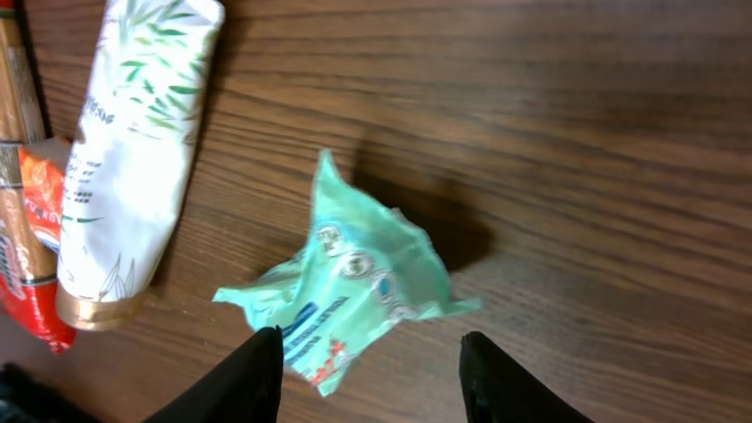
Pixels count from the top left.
Between the gold cap and the teal packet, the end effector is closest to the teal packet.
